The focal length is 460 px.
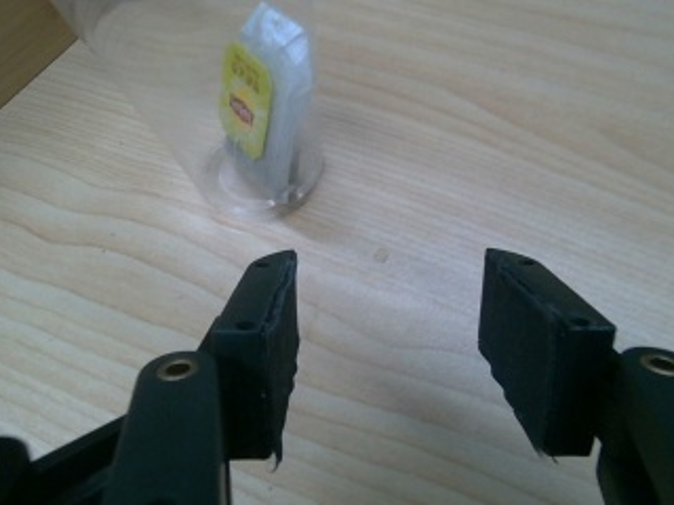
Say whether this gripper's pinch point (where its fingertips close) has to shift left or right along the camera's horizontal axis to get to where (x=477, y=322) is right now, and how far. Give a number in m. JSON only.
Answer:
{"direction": "right", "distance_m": 0.032}

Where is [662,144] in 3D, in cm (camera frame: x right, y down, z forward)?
(12.6, -4.2, 17.2)

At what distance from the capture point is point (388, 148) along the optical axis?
0.595 feet

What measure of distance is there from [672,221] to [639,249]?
0.71 inches

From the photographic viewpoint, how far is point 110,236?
172 millimetres

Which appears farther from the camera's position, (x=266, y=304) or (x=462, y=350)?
(x=462, y=350)

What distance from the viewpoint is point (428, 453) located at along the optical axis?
5.00 inches

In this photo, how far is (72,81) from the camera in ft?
0.715

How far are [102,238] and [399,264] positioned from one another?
110mm

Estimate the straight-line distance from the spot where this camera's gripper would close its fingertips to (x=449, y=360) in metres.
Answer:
0.044

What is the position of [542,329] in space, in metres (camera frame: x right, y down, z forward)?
(0.032, 0.012, 0.071)

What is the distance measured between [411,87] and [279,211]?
0.082 meters

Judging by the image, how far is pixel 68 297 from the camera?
162mm

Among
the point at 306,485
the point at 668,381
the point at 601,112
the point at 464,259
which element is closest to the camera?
the point at 668,381

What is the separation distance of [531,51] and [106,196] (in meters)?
0.192

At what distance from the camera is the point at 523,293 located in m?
0.077

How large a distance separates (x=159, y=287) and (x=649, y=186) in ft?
0.592

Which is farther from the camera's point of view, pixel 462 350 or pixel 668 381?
pixel 462 350

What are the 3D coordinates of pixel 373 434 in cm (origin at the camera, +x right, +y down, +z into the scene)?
(1.1, 5.2, 13.1)

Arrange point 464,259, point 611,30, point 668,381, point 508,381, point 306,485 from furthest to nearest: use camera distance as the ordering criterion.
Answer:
point 611,30
point 464,259
point 306,485
point 508,381
point 668,381

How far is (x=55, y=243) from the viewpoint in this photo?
17.3cm

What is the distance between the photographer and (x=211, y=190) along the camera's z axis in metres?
0.179

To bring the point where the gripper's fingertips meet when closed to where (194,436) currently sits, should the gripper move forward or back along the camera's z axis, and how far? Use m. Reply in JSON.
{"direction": "back", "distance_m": 0.062}

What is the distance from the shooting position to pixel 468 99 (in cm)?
19.1

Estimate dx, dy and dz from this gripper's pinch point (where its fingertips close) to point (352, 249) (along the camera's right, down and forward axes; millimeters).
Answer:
(-7, -8, 49)

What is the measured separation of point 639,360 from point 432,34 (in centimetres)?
18.9
